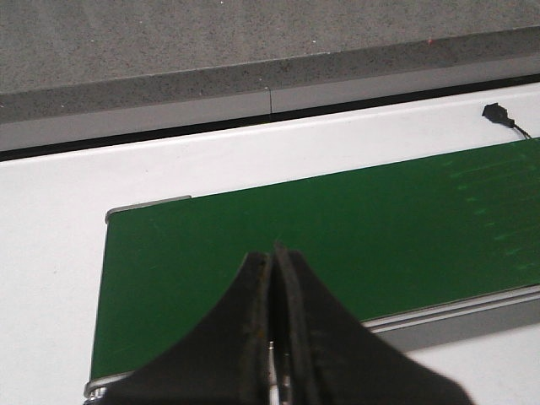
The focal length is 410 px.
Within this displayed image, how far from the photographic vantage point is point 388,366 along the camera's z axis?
0.210ft

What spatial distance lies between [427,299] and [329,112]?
0.333 m

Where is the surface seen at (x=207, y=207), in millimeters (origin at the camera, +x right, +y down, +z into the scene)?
(-58, 21, 378)

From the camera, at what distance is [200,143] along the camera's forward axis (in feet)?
1.795

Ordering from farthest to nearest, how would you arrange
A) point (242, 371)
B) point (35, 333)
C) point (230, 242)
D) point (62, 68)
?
1. point (62, 68)
2. point (35, 333)
3. point (230, 242)
4. point (242, 371)

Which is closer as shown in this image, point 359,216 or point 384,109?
point 359,216

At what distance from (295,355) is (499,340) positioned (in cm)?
34.2

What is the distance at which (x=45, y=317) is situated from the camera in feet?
1.264

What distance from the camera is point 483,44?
0.532 m

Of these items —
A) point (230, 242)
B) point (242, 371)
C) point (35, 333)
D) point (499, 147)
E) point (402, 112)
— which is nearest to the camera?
point (242, 371)

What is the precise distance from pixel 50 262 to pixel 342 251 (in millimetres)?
299

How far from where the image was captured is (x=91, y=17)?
62.0cm

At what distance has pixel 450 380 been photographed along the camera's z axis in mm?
60

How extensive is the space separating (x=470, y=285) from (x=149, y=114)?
0.416m

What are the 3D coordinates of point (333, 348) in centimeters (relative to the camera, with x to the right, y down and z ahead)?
(1.1, 2.8, 7.0)

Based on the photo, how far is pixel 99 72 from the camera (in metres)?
0.503

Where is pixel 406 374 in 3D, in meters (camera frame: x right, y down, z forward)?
(0.020, 0.028, 0.062)

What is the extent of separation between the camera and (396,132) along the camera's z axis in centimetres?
53.7

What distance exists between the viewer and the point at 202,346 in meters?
0.070

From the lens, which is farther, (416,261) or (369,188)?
(369,188)

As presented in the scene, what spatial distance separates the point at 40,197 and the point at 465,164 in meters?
0.469

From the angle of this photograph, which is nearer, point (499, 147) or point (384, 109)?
point (499, 147)

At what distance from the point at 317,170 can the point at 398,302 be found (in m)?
0.224
